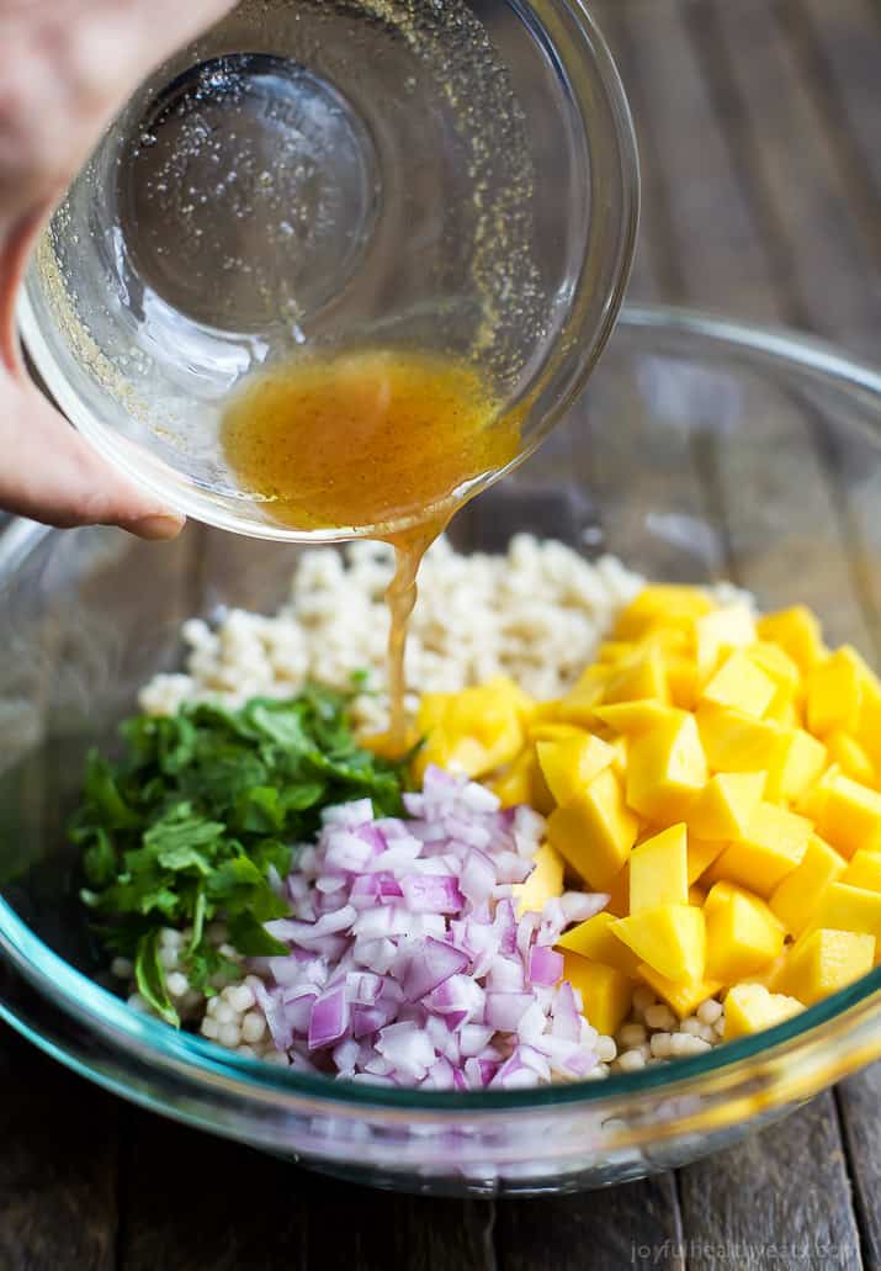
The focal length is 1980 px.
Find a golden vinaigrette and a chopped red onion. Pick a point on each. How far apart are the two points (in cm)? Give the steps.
Golden vinaigrette: pixel (370, 453), depth: about 41.2 cm
Chopped red onion: pixel (425, 951), depth: about 39.7 cm
Offset across the image: about 10.2 cm
Depth offset = 41.2 - 39.7 = 1.5 cm
Straight-line distance = sqrt(offset across the image^2 + depth offset^2) = sqrt(10.2^2 + 1.5^2) = 10.3 cm
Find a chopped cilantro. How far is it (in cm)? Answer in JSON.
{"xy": [215, 822], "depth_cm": 44.1}
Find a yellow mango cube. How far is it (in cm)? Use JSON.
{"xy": [595, 830], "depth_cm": 42.3}
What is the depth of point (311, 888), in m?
0.432
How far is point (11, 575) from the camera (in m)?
0.474
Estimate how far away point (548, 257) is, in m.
0.413
